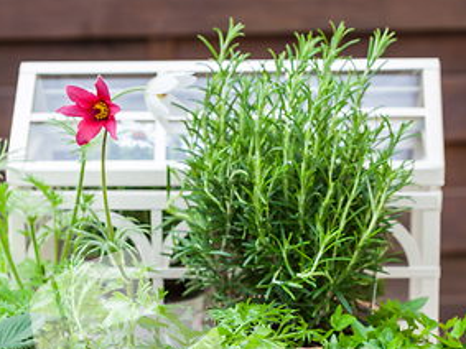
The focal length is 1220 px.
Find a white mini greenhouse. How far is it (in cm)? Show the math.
Pixel: (163, 155)
Endpoints: (12, 135), (443, 175)
Apparent size = sqrt((443 - 12)^2 + (175 - 135)^2) = 433 px
Actual size: about 51.2 cm
Distance = focal length * actual size / apparent size = 1220 * 51.2 / 433 = 144.3 cm
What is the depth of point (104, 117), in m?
1.11
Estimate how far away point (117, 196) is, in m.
1.37
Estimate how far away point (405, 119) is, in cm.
145.7
